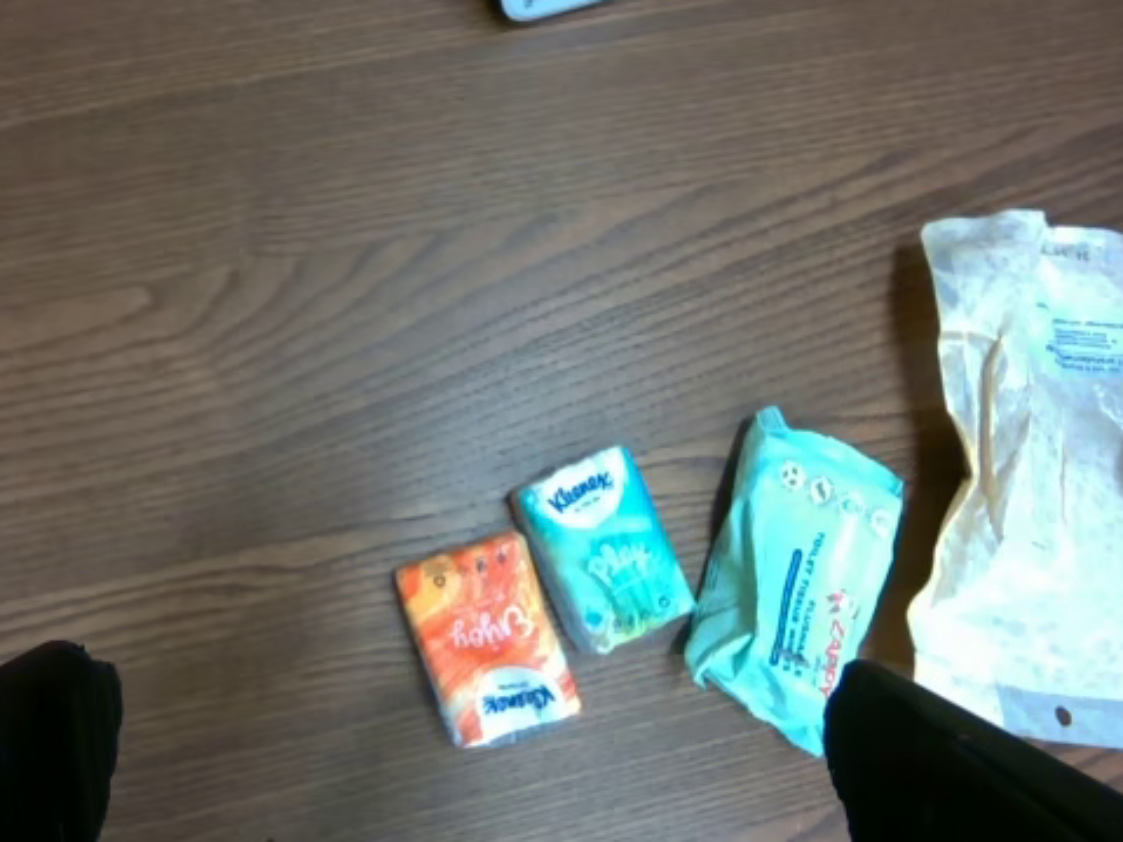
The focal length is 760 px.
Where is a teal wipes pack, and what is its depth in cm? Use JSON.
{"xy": [805, 545], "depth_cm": 31.5}
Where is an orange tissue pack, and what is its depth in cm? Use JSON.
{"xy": [472, 594], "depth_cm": 29.3}
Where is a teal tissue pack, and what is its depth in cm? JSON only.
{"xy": [587, 512], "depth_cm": 30.3}
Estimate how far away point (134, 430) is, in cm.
32.1
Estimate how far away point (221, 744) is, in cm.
30.5
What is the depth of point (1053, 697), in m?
0.319
